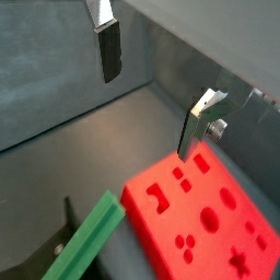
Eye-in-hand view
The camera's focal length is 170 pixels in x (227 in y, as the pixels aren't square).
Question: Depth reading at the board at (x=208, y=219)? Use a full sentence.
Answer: The board at (x=208, y=219) has a depth from the camera of 33.5cm.

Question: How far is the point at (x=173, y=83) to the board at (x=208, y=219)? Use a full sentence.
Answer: As the crow flies, the point at (x=173, y=83) to the board at (x=208, y=219) is 33.9cm.

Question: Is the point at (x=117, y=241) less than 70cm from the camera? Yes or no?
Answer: yes

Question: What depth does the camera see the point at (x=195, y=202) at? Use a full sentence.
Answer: Along the camera's viewing axis, the point at (x=195, y=202) is 32.5cm out.

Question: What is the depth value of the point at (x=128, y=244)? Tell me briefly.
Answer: The depth of the point at (x=128, y=244) is 30.5cm.

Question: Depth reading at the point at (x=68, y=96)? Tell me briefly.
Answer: Measured from the camera, the point at (x=68, y=96) is 40.9cm away.

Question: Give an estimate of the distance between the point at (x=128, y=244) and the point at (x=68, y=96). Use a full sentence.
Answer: The real-world distance between the point at (x=128, y=244) and the point at (x=68, y=96) is approximately 28.5cm.

